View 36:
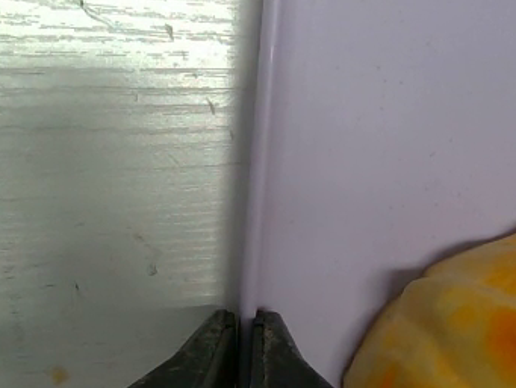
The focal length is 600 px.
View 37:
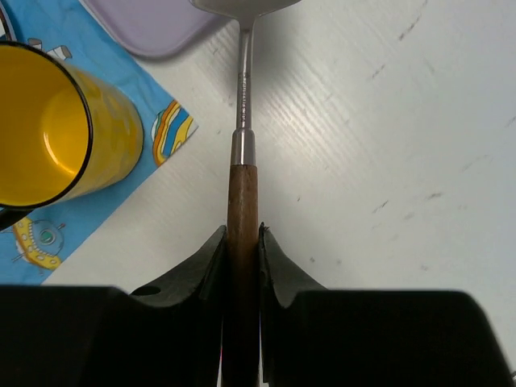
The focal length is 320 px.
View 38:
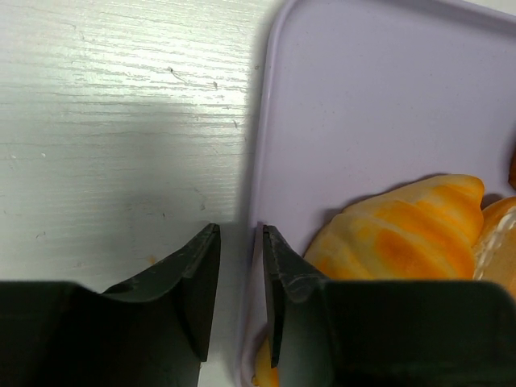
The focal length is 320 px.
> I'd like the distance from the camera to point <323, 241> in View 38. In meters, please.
0.151
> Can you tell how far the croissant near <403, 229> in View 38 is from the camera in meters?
0.134
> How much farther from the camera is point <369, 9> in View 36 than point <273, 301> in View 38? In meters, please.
0.062
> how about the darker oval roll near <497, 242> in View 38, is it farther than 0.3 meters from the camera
No.
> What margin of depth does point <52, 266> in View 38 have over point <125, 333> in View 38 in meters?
0.085
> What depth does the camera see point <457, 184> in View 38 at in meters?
0.153
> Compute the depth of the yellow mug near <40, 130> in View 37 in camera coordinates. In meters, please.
0.237
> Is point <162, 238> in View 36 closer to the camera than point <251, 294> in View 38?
Yes.
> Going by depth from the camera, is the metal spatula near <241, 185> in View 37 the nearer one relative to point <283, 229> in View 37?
Yes.
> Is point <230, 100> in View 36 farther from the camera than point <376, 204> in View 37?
No.
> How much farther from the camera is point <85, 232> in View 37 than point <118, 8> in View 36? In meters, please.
0.130
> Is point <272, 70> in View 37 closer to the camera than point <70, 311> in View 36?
No.
